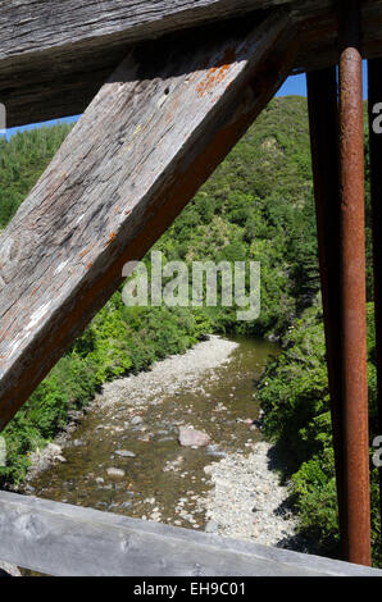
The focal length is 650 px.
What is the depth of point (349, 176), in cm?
156.2
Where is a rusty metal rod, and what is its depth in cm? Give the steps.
Location: (330, 244)
Edge pixels: (322, 71), (341, 539)
Size in pixels = sqrt((341 - 322)^2 + (539 - 71)^2) = 468 px
True size: about 125.0 cm
Distance from the camera = focal length * true size / size in pixels = 650 * 125.0 / 468 = 173.6 cm
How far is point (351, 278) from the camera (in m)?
1.564
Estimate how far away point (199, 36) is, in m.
1.603
